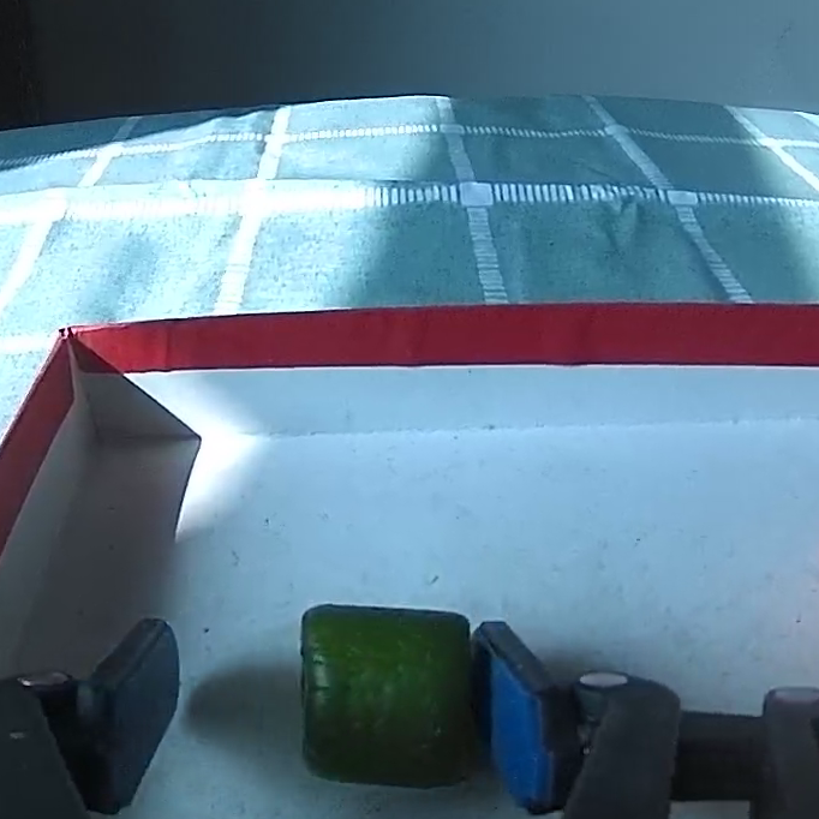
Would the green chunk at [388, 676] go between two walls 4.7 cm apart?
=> Yep
